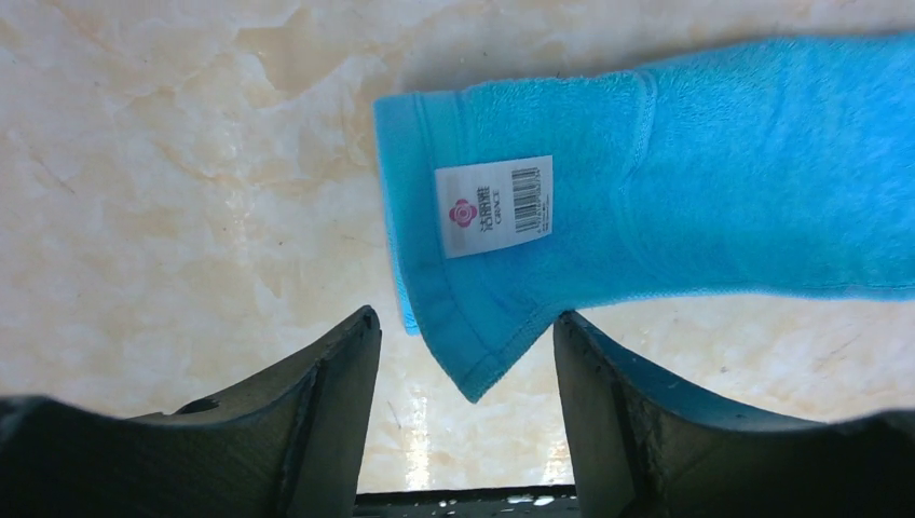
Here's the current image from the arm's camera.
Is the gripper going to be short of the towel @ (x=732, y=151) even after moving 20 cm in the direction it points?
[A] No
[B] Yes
[A]
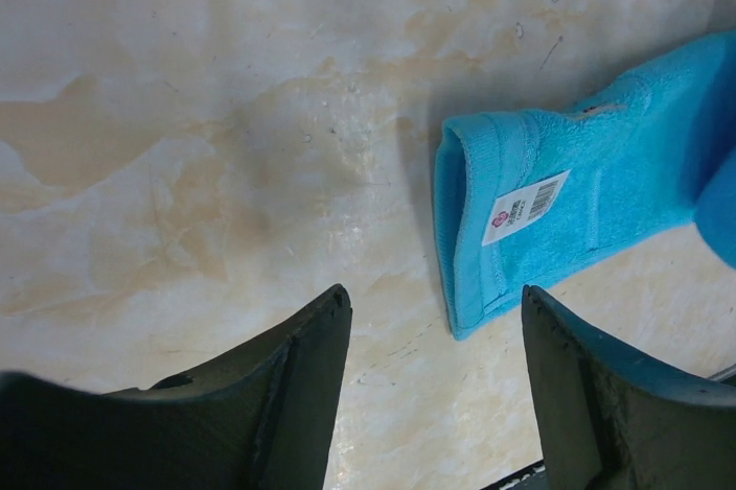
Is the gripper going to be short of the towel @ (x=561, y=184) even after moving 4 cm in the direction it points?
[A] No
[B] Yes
[B]
